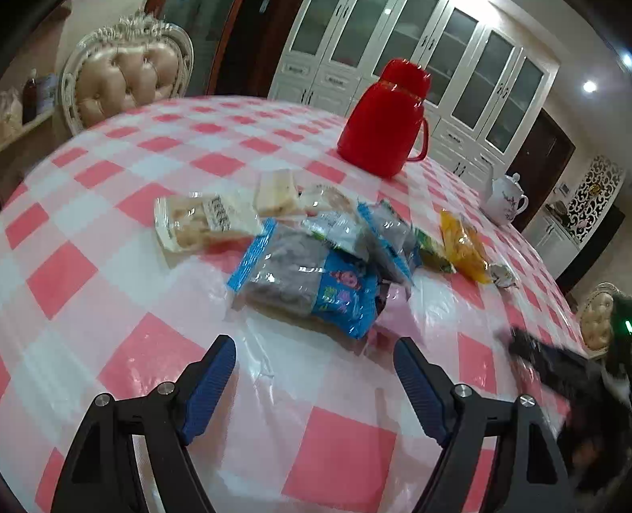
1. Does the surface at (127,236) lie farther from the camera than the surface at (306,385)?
yes
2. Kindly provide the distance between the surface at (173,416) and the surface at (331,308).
10.4 cm
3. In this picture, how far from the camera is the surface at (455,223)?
30.2 cm
